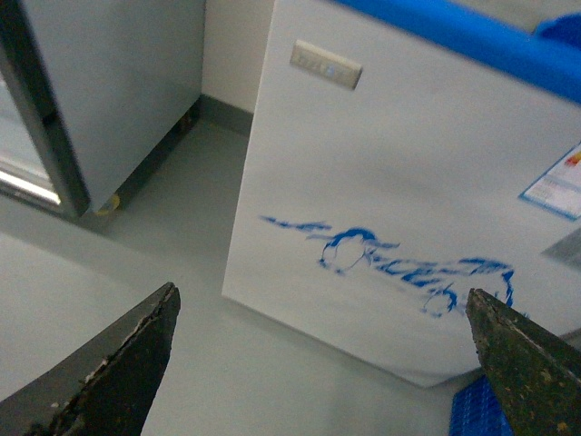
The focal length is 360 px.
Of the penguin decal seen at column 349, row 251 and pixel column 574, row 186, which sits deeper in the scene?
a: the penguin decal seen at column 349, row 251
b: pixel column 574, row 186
a

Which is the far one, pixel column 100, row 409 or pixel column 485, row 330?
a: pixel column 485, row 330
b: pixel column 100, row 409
a

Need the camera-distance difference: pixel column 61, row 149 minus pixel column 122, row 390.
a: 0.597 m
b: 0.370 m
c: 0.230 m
a

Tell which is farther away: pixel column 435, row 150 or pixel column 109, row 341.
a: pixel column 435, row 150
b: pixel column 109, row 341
a

